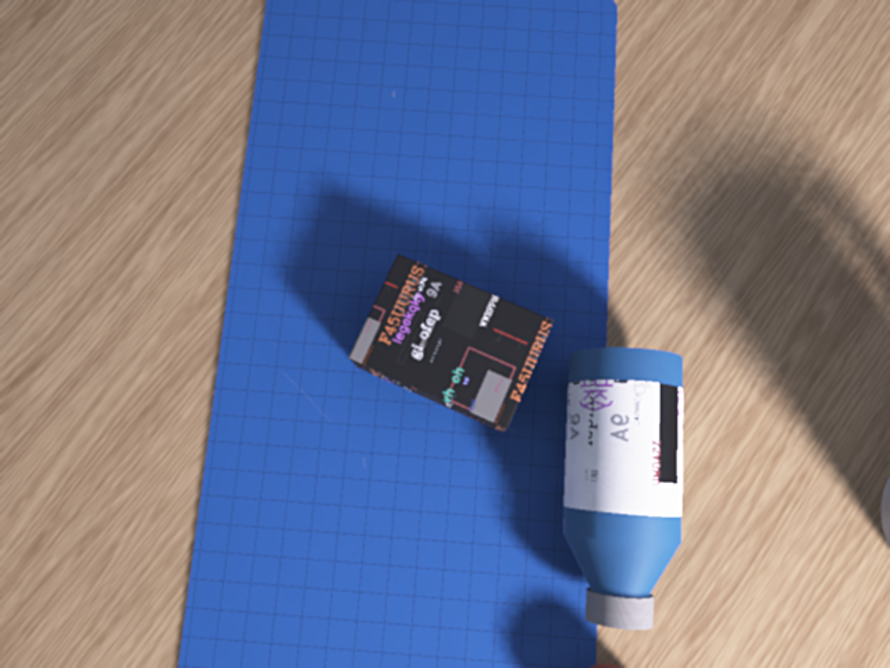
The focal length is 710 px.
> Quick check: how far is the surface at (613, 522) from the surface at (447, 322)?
0.118 metres
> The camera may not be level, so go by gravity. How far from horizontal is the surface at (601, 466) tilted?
34 degrees
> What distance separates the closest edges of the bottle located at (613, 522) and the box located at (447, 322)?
0.014 metres
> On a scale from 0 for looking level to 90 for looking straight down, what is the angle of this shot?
80 degrees
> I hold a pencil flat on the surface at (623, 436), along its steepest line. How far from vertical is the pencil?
77 degrees
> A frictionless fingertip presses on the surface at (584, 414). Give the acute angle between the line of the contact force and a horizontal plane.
35 degrees
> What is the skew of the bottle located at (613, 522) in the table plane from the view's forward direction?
6 degrees
